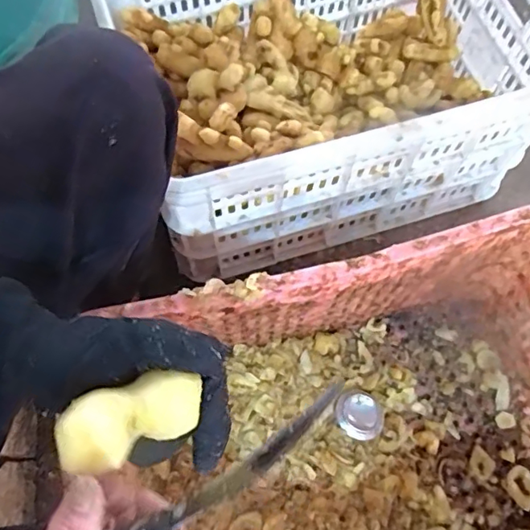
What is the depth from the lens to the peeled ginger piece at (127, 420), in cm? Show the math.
Edge pixels: (55, 447), (200, 398)
Physical size across the line of sight: about 8.6 cm
Size in pixels = sqrt((200 - 55)^2 + (447 - 398)^2) = 153 px
Focal length: about 540 px
Distance from the camera = focal length * physical size / size in pixels = 540 * 8.6 / 153 = 30.4 cm
